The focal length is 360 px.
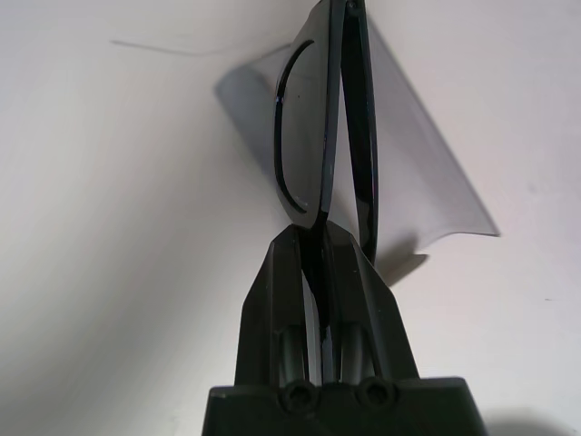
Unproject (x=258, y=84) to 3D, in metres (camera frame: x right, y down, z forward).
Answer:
(-0.018, -0.086, 0.228)

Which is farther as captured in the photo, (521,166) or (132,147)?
(521,166)

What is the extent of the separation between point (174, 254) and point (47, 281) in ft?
0.233

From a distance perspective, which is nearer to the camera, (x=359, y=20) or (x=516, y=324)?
(x=359, y=20)

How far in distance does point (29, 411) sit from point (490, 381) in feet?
0.929

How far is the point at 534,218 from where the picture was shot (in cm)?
25.6

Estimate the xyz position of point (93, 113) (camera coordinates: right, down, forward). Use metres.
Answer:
(-0.114, -0.063, 0.210)

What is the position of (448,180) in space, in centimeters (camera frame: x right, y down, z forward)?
(11.2, -2.7, 24.6)

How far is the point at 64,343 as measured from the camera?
0.653 feet

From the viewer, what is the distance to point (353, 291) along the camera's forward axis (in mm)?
90

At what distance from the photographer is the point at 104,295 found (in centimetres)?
20.4

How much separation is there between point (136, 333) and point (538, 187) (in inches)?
11.40

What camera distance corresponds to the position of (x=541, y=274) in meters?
0.254

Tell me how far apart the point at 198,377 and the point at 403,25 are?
0.268 meters

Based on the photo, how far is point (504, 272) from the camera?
24.9 cm

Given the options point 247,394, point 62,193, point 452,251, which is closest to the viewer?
point 247,394

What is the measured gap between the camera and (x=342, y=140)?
0.234 metres

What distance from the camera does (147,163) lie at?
213 mm

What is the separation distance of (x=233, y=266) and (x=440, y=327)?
0.470 feet

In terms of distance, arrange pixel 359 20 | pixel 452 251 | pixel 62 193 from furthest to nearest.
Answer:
pixel 452 251, pixel 62 193, pixel 359 20

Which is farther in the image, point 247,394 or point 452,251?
point 452,251

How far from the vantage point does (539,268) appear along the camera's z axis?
0.833ft

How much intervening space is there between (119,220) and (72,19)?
124mm
